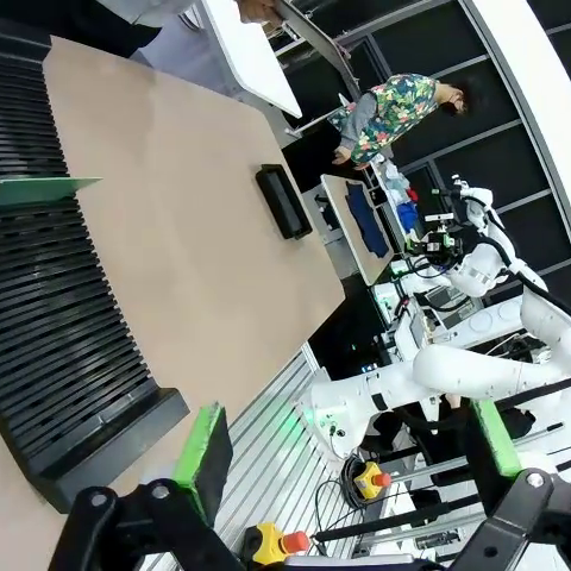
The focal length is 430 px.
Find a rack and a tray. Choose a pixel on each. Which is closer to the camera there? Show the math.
Rack: at (41, 309), depth ~ 29.7 cm
Tray: at (282, 201), depth ~ 99.9 cm
Comparison: 29.7 < 99.9
Closer to the camera: rack
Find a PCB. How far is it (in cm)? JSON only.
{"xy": [31, 192], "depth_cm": 29.0}
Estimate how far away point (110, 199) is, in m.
0.46
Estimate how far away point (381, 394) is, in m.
1.03
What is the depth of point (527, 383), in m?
0.91
